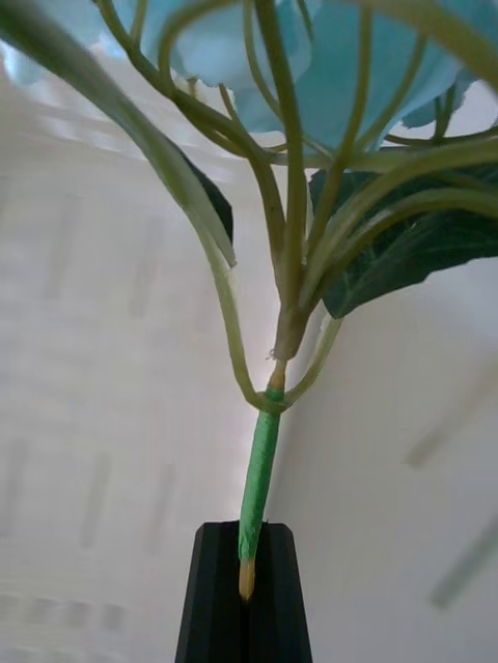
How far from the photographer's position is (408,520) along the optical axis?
35.9 centimetres

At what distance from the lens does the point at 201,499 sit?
31.5cm

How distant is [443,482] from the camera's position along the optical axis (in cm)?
36.1

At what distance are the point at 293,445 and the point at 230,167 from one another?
22.1 centimetres

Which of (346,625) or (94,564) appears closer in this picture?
(94,564)

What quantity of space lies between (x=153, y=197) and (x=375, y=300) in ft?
0.629

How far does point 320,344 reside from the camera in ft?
1.068

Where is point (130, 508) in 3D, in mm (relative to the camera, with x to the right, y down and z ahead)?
(-89, 134, 307)

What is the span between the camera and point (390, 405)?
346mm

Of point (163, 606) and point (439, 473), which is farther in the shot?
point (439, 473)

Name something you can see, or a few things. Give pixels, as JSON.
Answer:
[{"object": "blue flower", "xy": [341, 62]}]

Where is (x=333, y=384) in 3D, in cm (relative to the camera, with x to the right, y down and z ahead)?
(7.1, 4.4, 33.5)

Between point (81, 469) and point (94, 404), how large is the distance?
50 mm

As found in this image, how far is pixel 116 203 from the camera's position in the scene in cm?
28.7

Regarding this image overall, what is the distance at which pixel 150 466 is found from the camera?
0.307 metres

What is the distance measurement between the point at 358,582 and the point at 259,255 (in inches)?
11.73

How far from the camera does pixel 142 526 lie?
1.016 feet
